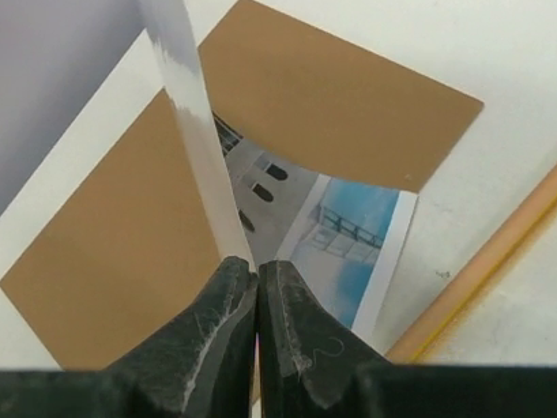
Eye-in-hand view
How far back from the lens is the spot at x=177, y=350, in mm? No need to be exact. Leave out the unit.
Answer:
85
How far does the camera sit from the spot at x=75, y=159, in mm? No need to be exact. Leave out the unit.
Answer:
645
What's the distance from my viewpoint to the spot at x=66, y=68, in mm? No need to be exact. Leave out the unit.
Answer:
684
Which is at a greater distance from the camera, the spot at x=240, y=145 or the spot at x=539, y=202?
Answer:
spot at x=240, y=145
From the spot at x=177, y=350, how far is the spot at x=539, y=202, in mm? No need to be exact. Leave out the unit.
Answer:
403
